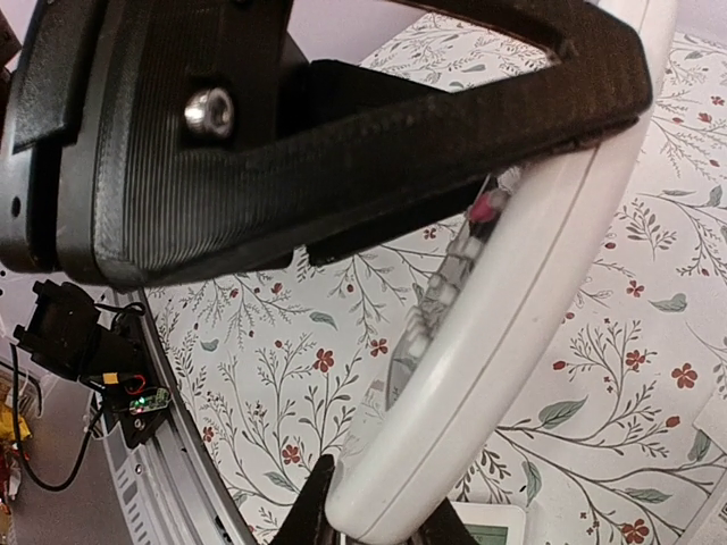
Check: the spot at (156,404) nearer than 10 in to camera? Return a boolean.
false

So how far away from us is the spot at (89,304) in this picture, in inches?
12.5

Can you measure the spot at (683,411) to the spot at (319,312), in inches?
10.9

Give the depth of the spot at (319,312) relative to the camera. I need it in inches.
12.6

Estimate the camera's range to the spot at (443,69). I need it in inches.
17.8

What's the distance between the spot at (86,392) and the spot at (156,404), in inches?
7.7

